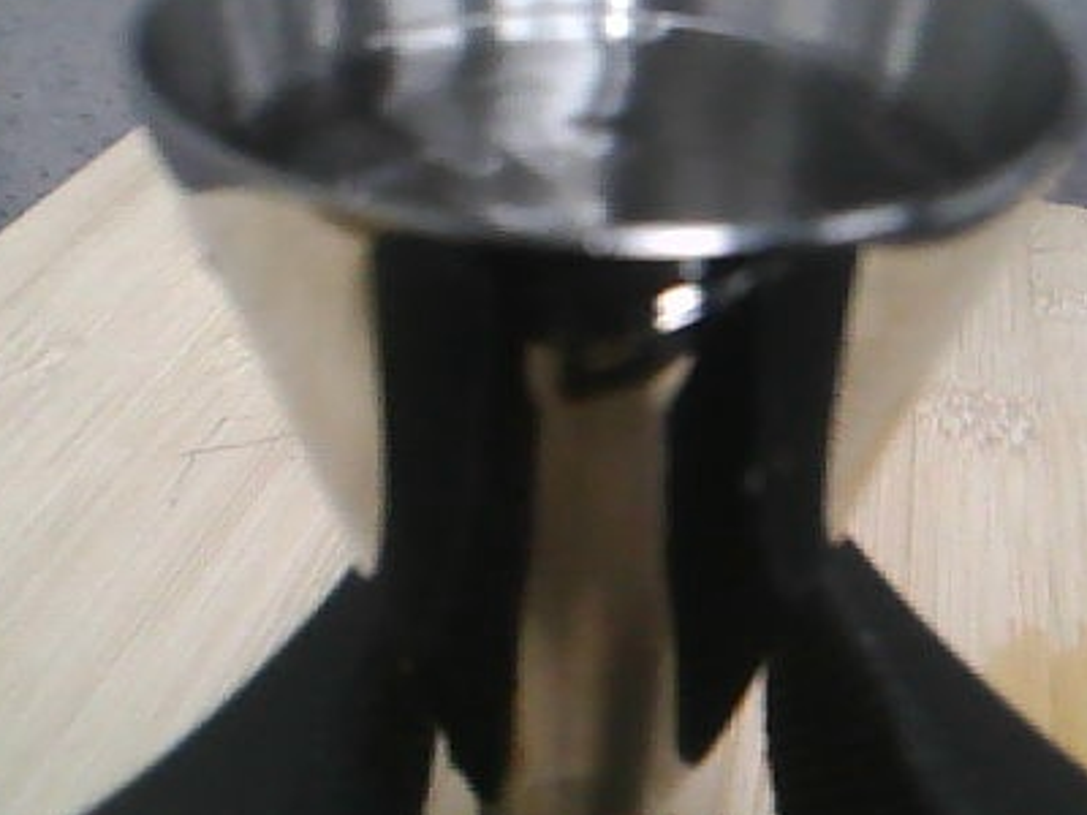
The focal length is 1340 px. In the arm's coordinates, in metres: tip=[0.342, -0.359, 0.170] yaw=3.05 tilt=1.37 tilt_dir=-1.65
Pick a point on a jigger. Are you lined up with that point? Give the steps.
Jigger: pixel (563, 172)
Spot straight below the gripper: (610, 614)
Error right in the picture ~ -0.004 m
Error up in the picture ~ -0.004 m
Picture right, in the arm's axes = (cos(yaw), sin(yaw)) = (cos(3.05), sin(3.05)) = (-0.996, 0.091)
Picture up, in the arm's axes = (-sin(yaw), cos(yaw)) = (-0.091, -0.996)
Move = error right * picture right + error up * picture up = -0.004 * (-0.996, 0.091) + (-0.004) * (-0.091, -0.996) = (0.004, 0.004) m
New position = tip + move = (0.342, -0.359) + (0.004, 0.004) = (0.346, -0.355) m
Distance to move = sqrt(0.004**2 + 0.004**2) = 0.006 m
Lined up (within 0.02 m)? 0.006 < 0.02, so yes
